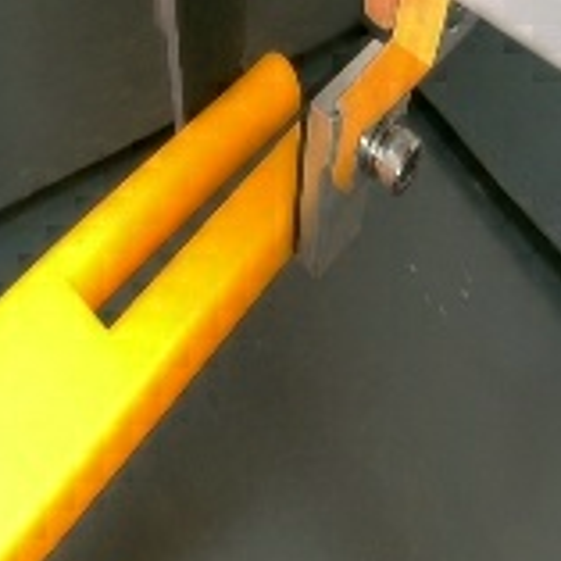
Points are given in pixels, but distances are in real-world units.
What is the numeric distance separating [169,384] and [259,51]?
205 mm

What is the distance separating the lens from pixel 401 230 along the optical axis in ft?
0.888

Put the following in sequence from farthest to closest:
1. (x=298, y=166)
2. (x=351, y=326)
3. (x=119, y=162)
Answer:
(x=119, y=162) → (x=351, y=326) → (x=298, y=166)

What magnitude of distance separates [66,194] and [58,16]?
0.062 metres

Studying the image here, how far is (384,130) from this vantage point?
123mm

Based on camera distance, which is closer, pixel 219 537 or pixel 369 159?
pixel 369 159

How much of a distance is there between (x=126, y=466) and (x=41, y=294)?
10.3 cm

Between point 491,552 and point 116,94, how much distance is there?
0.218 m

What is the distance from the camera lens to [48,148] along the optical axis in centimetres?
25.4

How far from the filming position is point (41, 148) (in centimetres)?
25.2

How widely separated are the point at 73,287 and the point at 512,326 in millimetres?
196

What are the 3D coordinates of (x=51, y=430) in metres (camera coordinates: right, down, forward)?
(-0.046, 0.023, 0.108)

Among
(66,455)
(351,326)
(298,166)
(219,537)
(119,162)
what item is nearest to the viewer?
(66,455)

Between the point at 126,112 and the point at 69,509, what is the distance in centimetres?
19.1

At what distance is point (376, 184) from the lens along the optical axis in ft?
0.924

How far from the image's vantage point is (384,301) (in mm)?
252

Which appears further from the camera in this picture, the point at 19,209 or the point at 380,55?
the point at 19,209

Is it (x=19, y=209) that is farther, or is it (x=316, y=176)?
(x=19, y=209)

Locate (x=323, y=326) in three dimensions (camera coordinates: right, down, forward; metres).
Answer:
(0.018, 0.015, 0.244)

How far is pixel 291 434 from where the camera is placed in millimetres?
222

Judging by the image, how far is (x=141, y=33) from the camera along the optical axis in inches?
10.49

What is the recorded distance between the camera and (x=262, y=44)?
296 mm

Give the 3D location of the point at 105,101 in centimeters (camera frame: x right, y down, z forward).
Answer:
(-8.4, -6.5, 26.3)
